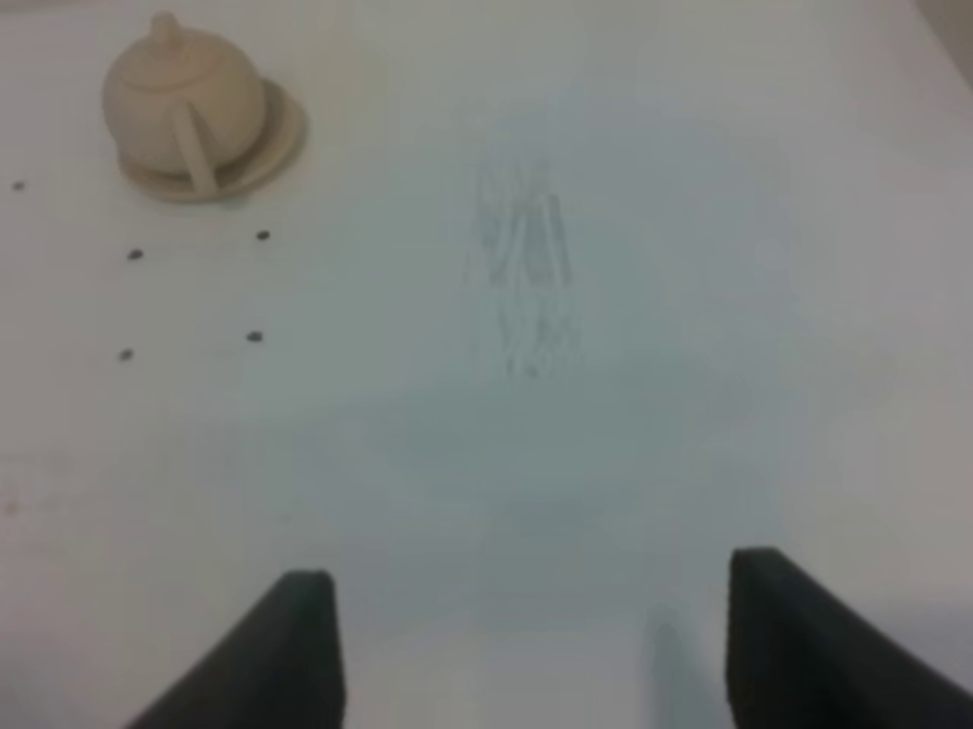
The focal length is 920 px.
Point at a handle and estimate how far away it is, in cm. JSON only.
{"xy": [184, 125], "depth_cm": 49.0}
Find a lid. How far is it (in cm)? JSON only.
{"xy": [163, 61], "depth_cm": 49.5}
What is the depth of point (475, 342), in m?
0.457
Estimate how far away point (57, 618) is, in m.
0.392
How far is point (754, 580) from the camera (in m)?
0.108
